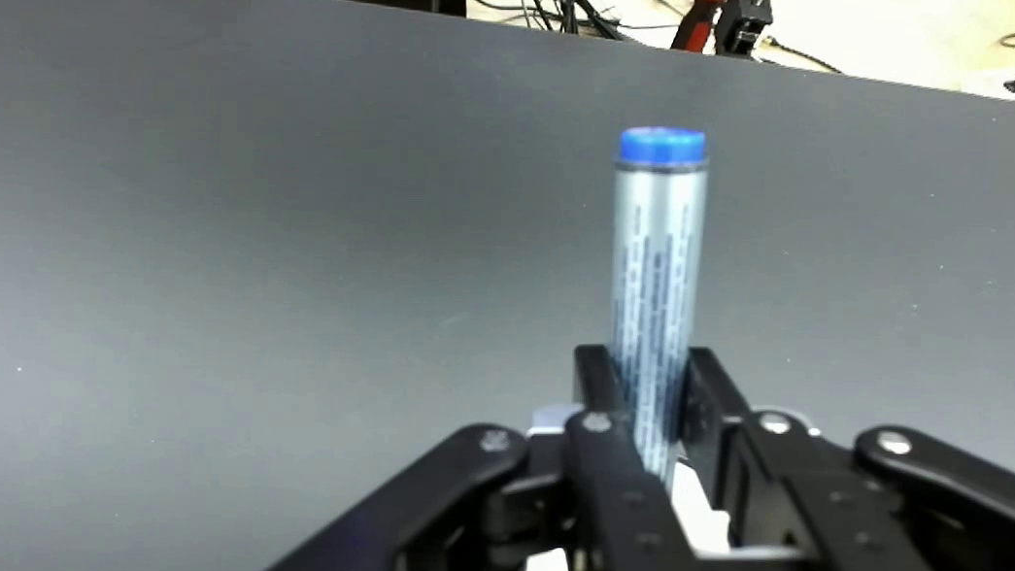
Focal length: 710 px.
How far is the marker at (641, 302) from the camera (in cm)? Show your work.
Actual size ≈ 1.8 cm
Endpoints: (612, 301), (693, 306)
Apparent size = √((693 - 612)² + (306 - 301)²) = 81 px
Distance = focal length · actual size / apparent size = 710 · 1.8 / 81 = 15.8 cm
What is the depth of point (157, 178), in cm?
33.6
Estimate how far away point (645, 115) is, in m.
0.385
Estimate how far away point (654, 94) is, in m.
0.392
